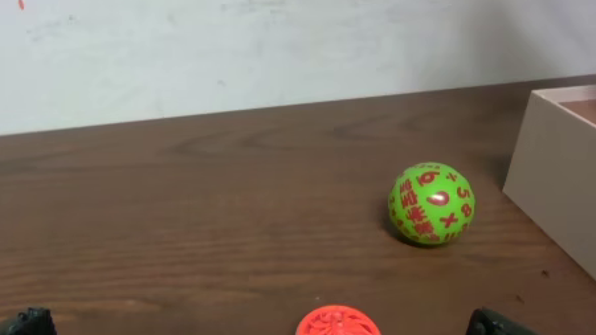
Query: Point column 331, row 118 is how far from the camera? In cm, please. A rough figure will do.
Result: approximately 58 cm
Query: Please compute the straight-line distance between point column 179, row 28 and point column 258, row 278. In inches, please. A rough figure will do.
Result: approximately 14 in
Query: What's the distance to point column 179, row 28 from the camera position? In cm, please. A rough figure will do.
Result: approximately 53 cm
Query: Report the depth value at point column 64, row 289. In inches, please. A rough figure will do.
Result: approximately 13 in
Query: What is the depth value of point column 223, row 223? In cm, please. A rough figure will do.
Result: approximately 39 cm
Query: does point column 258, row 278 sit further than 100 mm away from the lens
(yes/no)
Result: yes
